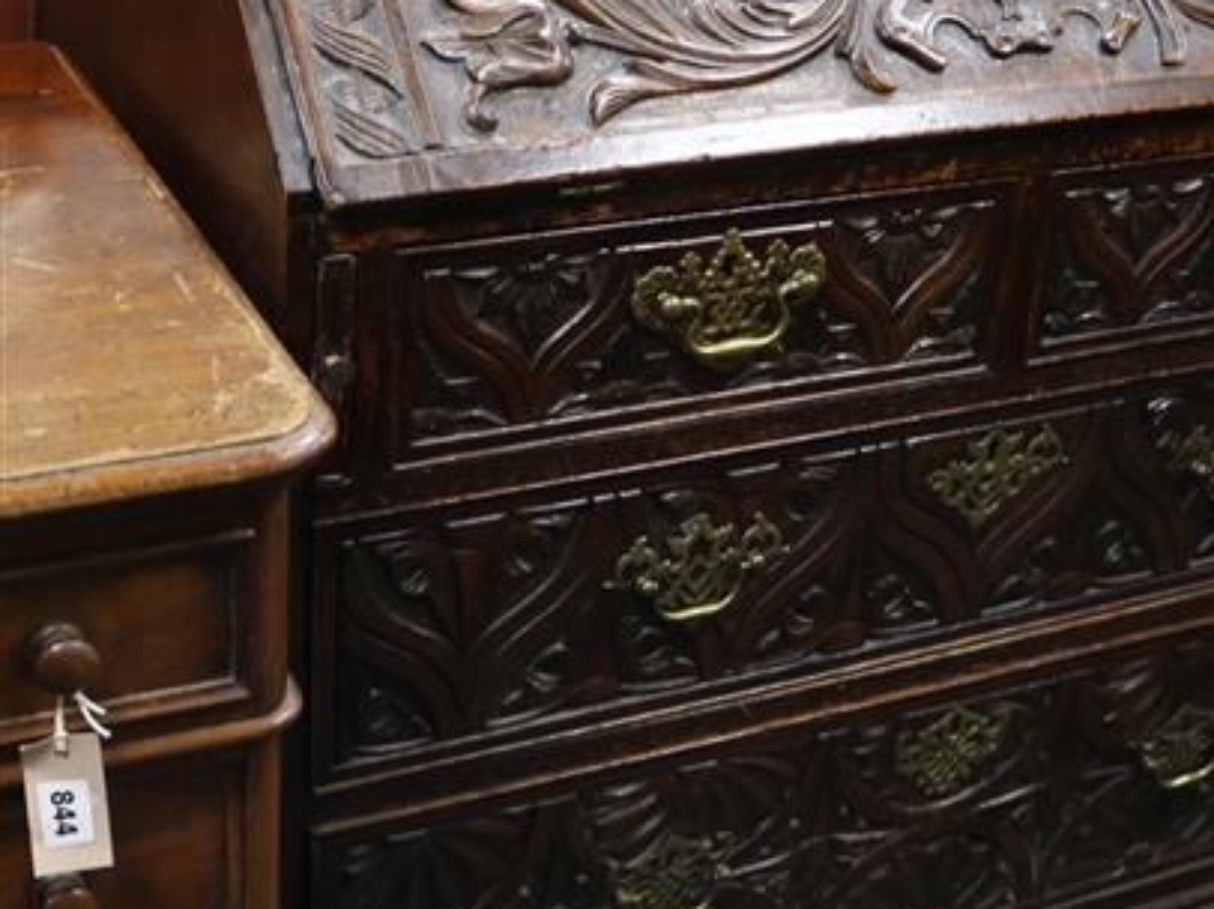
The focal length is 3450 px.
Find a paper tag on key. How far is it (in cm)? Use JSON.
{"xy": [67, 805], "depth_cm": 184.6}
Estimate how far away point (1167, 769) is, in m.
2.55
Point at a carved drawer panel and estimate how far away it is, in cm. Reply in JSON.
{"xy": [871, 542], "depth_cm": 229.8}
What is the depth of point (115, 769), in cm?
187.2
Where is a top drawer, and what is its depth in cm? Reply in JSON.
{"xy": [686, 312], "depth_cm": 211.9}
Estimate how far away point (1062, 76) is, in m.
2.22
